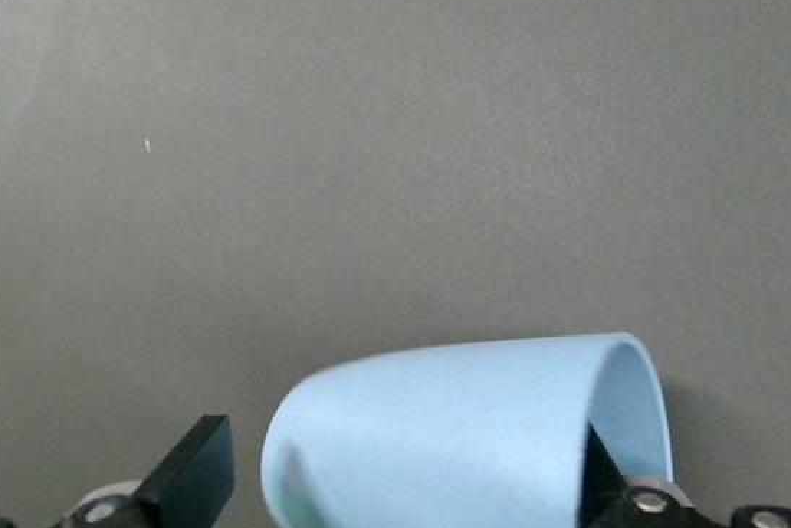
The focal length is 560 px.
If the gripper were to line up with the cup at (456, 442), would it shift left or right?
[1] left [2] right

2

